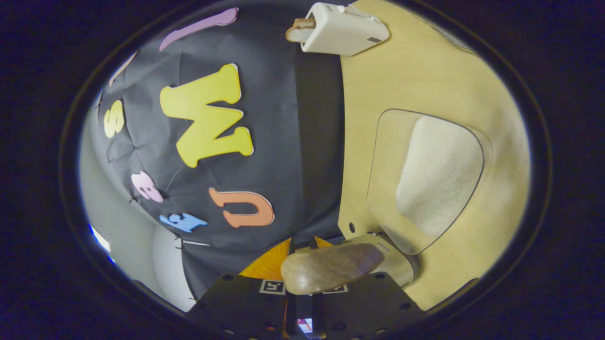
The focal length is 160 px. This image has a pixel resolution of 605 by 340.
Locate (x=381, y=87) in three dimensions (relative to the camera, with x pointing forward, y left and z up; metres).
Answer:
(0.289, -0.214, 0.288)

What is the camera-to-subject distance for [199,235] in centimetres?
77.9

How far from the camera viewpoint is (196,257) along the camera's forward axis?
2.656 feet

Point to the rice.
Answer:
[439,175]

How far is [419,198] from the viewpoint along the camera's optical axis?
0.905ft

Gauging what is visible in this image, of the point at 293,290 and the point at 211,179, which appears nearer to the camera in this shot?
the point at 293,290

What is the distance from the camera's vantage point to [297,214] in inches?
30.99

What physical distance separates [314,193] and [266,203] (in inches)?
9.06

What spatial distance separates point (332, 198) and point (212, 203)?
1.951 feet

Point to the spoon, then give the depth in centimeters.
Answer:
(330, 267), 6.6 centimeters

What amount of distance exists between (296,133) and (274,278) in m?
0.500

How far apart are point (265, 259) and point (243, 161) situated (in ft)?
1.642

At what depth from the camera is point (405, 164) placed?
0.296m

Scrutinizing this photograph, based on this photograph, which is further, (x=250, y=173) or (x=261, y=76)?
(x=250, y=173)

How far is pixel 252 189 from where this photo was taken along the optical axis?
0.634 metres

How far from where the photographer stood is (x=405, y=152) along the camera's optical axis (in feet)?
0.982

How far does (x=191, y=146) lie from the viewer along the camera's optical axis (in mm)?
437

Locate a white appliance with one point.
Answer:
(338, 28)

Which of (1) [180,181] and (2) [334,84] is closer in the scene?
(2) [334,84]

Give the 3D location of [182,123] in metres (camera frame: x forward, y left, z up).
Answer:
(0.367, 0.384, 0.229)
